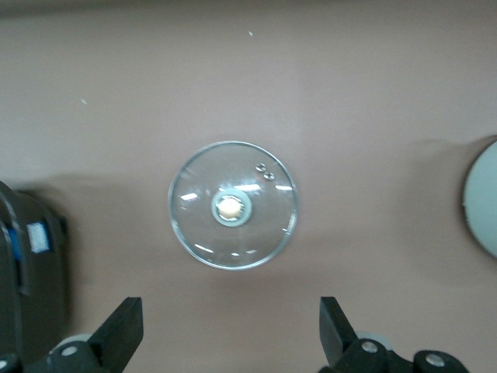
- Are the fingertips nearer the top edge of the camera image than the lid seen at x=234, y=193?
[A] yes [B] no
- B
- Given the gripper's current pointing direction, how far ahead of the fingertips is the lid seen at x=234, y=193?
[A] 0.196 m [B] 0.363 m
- B
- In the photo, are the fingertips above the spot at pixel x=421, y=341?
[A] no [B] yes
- B
